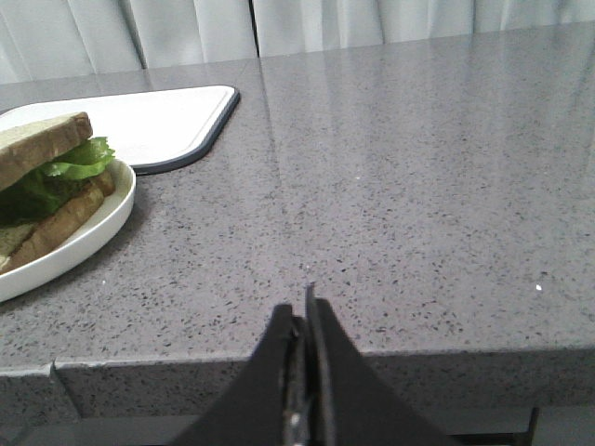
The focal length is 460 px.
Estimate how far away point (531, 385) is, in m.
0.193
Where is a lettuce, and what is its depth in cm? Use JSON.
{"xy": [50, 185], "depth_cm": 29.2}
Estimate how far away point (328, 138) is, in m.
0.410
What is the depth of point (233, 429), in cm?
6.5
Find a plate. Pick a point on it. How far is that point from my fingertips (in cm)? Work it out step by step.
Where the fingertips would meet: at (306, 337), depth ≈ 11.7 cm
Plate: at (110, 217), depth ≈ 28.2 cm
Forward = object depth - fingertip depth = 28.2 - 11.7 = 16.5 cm
Right of the fingertips ≈ -11.6 cm
Down from the fingertips ≈ -2.8 cm
Total distance = √(forward² + right² + down²) = √(16.5² + (-11.6)² + (-2.8)²) = 20.4 cm
